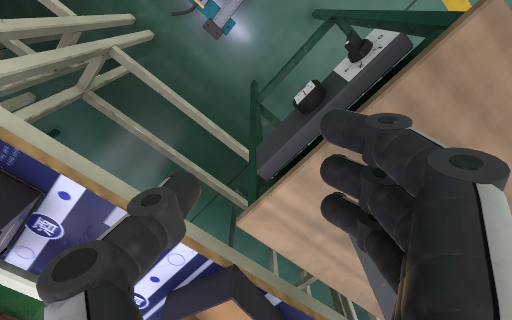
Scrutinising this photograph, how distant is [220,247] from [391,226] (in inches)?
17.21

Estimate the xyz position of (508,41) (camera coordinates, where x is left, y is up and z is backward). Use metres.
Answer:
(-0.263, 0.124, -0.285)

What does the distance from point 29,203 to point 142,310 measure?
279mm

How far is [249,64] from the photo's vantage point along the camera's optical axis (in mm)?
1126

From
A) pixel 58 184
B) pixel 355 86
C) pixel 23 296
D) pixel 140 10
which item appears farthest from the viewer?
pixel 140 10

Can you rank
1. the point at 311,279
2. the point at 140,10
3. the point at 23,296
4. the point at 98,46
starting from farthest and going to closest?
the point at 311,279 > the point at 140,10 > the point at 98,46 > the point at 23,296

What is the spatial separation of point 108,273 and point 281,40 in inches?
44.55

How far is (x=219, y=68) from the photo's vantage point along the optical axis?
3.715 ft

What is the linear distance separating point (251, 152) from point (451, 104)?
0.364m

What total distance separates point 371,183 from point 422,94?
264mm

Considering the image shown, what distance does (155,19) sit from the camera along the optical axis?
3.419 ft

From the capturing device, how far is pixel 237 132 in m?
1.273

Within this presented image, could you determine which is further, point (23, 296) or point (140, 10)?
point (140, 10)

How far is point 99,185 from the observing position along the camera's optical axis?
1.266 ft

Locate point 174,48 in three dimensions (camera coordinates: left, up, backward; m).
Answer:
(0.326, 0.446, -1.093)

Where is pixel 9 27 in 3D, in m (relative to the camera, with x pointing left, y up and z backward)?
(0.451, 0.243, -0.500)

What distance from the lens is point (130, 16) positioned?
39.69 inches

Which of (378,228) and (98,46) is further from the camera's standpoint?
(98,46)

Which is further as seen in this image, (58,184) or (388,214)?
(58,184)

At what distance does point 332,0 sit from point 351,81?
34.01 inches

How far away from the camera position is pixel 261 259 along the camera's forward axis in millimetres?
1687

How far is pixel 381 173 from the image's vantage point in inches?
4.35

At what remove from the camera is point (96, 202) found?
0.379 meters
